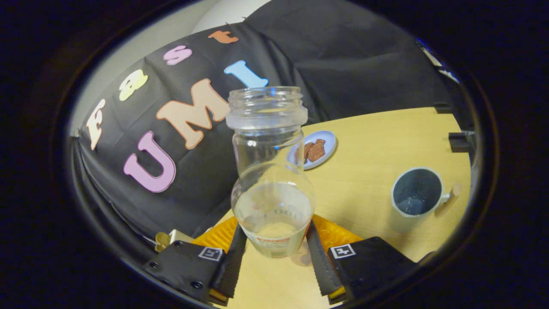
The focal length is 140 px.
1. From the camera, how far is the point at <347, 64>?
59.3 cm.
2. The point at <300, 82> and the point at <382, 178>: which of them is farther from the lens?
The point at <300, 82>.
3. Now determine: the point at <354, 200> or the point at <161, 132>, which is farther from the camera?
The point at <161, 132>.
